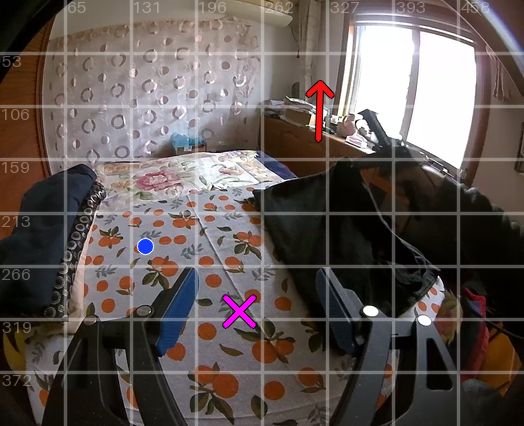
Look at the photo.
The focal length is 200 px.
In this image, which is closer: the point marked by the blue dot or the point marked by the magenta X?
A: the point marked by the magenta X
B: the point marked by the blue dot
A
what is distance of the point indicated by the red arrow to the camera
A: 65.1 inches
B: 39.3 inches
A
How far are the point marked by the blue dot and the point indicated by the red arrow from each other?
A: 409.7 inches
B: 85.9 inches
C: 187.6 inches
B
